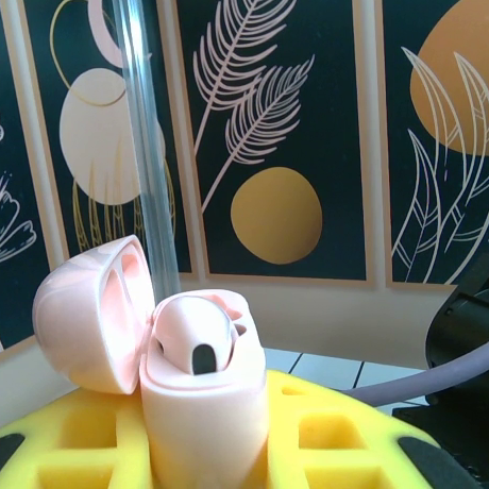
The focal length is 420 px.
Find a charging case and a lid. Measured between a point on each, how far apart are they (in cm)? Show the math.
Charging case: at (205, 405), depth ≈ 6.0 cm
Lid: at (91, 314), depth ≈ 6.5 cm
Gap across the image ≈ 2.1 cm
Depth gap = 6.5 − 6.0 = 0.5 cm
Straight-line distance = √(gap across the image² + depth gap²) = √(2.1² + 0.5²) = 2.2 cm
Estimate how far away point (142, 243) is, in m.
0.876
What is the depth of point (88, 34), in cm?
74.0
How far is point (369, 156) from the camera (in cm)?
67.1
